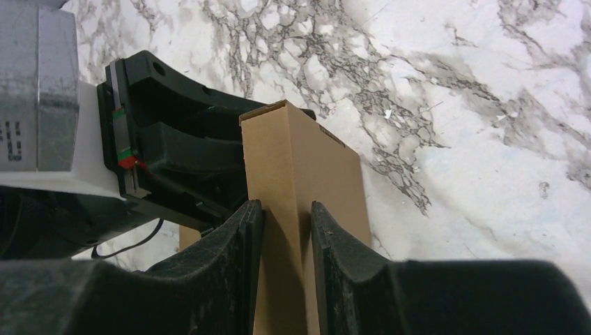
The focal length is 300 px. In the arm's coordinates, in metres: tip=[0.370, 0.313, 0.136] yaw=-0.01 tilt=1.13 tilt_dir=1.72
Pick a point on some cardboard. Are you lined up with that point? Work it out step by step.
Cardboard: at (302, 165)
Where the gripper would land, going straight down: (286, 207)
Offset right in the picture ≈ 0.007 m
Offset up in the picture ≈ 0.021 m
Picture right, in the arm's axes = (cos(yaw), sin(yaw)) = (cos(-0.01), sin(-0.01)) = (1.000, -0.010)
Picture up, in the arm's axes = (-sin(yaw), cos(yaw)) = (0.010, 1.000)
Move = offset right × picture right + offset up × picture up = 0.007 × (1.000, -0.010) + 0.021 × (0.010, 1.000) = (0.007, 0.021) m
New position = tip + move = (0.370, 0.313) + (0.007, 0.021) = (0.377, 0.334) m
Distance to move = √(0.007² + 0.021²) = 0.022 m
Lined up (within 0.02 m)? 0.022 ≥ 0.02, so no
